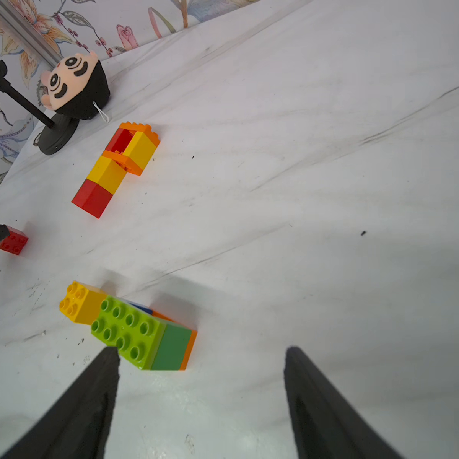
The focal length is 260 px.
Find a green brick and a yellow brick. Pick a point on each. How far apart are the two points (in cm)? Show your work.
Green brick: pixel (123, 327), depth ≈ 20.0 cm
Yellow brick: pixel (108, 173), depth ≈ 36.2 cm
Difference across the image ≈ 15.6 cm
Depth difference = 36.2 - 20.0 = 16.2 cm
Straight-line distance = √(difference across the image² + depth difference²) = √(15.6² + 16.2²) = 22.5 cm
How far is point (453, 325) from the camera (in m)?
0.15
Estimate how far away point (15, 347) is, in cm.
34.6
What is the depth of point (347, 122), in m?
0.24
